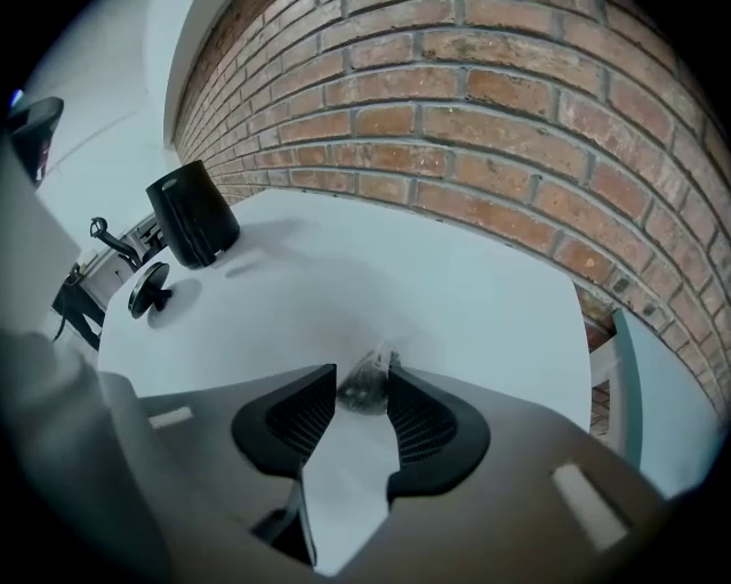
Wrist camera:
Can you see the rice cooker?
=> no
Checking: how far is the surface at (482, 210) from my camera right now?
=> 21.2 cm
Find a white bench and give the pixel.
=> (456, 297)
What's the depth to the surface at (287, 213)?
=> 31.0 cm
